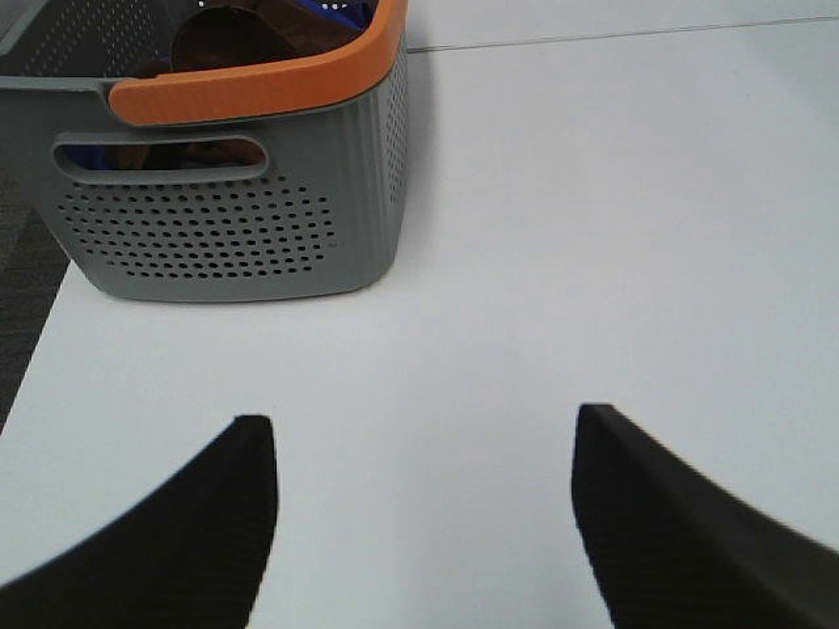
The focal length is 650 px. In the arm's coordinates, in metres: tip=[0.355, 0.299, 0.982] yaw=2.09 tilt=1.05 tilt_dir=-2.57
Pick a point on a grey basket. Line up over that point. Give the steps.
Grey basket: at (236, 223)
Going straight down, the gripper lands: below the image
Error right in the image ~ -0.123 m
Error up in the image ~ 0.237 m
Image right, in the arm's axes = (cos(yaw), sin(yaw)) = (cos(2.09), sin(2.09)) = (-0.496, 0.868)
Image up, in the arm's axes = (-sin(yaw), cos(yaw)) = (-0.868, -0.496)
Move = error right * image right + error up * image up = -0.123 * (-0.496, 0.868) + 0.237 * (-0.868, -0.496) = (-0.145, -0.224) m
New position = tip + move = (0.355, 0.299) + (-0.145, -0.224) = (0.210, 0.075) m
Length of the move = sqrt((-0.145)**2 + (-0.224)**2) = 0.267 m
Lined up to begin with (within 0.02 m)? 0.267 >= 0.02, so no
